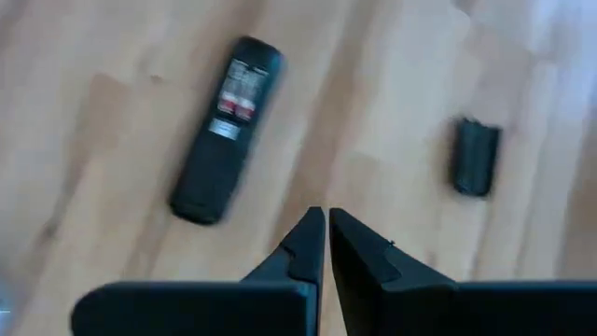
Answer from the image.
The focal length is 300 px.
1. Depth-wise, the spot at (419,170) or the yellow-and-white label at (224,129): which comes first?
Looks like the yellow-and-white label at (224,129).
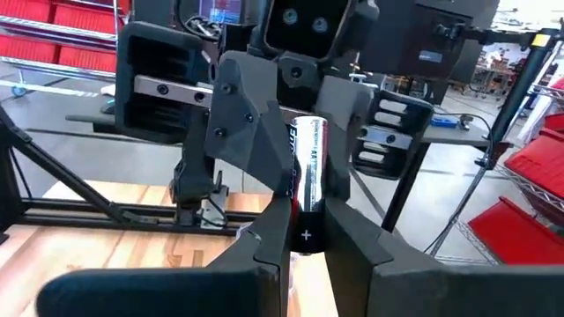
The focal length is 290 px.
2. Depth-wise, the plus at (305,232) or the spot at (443,33): which comes first?
Looks like the plus at (305,232).
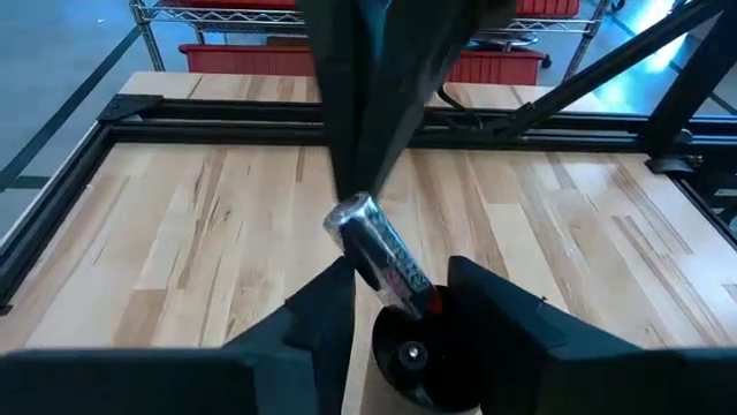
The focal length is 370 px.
3. Depth-wise, the silver battery at (380,253) or the spot at (31,69): which comes first?
Looks like the silver battery at (380,253).
